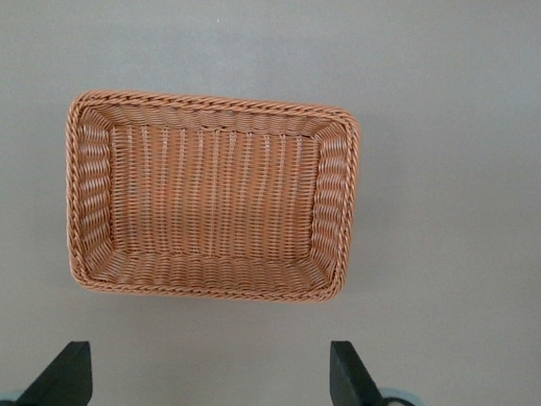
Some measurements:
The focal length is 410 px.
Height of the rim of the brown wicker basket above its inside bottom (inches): 2.3 inches
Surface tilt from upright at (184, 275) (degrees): 23°
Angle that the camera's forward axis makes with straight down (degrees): 12°
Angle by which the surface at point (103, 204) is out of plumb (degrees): 24°
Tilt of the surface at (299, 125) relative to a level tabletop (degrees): 66°
